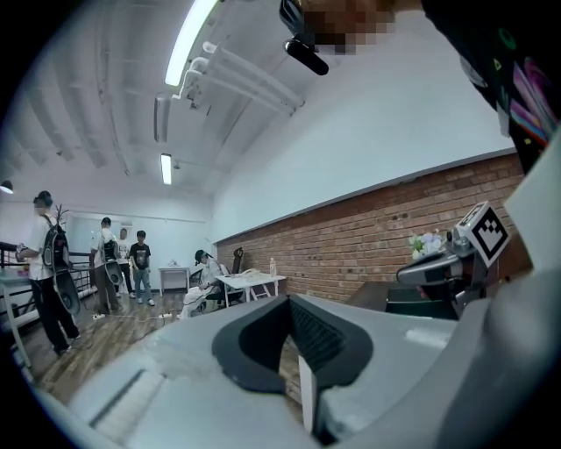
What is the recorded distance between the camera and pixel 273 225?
175.0cm

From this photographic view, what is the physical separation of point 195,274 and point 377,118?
4.226 m

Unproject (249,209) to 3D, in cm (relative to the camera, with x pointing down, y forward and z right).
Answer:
(-27.9, 201.8, -52.5)

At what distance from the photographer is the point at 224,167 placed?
285.5 cm

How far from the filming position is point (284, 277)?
4.814 feet

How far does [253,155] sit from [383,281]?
2.392 metres

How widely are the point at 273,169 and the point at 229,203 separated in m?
1.602

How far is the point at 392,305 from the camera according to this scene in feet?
1.169

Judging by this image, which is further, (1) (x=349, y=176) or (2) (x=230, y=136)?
(2) (x=230, y=136)

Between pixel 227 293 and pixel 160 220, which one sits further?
pixel 160 220

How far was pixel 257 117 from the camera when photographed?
5.615 feet

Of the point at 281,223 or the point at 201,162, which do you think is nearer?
the point at 281,223

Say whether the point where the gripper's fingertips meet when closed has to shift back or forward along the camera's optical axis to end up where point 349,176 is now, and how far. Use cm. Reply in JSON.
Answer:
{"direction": "forward", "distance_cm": 77.5}

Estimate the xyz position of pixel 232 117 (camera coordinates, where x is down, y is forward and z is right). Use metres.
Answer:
(-1.732, 1.674, -0.797)

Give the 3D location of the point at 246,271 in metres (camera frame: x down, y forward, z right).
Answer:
(0.573, 1.626, -0.467)

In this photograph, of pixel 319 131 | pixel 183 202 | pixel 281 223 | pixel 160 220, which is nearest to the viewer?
pixel 319 131

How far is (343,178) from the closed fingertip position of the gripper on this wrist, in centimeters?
101.8

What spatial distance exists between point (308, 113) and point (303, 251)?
1.522 metres

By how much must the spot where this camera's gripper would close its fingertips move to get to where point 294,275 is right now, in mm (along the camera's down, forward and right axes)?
(488, 1303, 114)

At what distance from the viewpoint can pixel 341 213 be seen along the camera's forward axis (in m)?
1.059

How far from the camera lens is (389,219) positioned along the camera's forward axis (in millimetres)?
774

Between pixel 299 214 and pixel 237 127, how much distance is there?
6.101 ft

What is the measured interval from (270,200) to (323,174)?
2.485 feet

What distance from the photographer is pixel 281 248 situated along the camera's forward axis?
1.600 m

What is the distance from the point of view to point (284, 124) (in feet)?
4.944

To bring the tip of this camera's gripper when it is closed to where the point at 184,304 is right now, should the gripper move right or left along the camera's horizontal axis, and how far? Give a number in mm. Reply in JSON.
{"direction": "left", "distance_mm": 1400}

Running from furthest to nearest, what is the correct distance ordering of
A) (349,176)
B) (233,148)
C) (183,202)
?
(183,202) → (233,148) → (349,176)
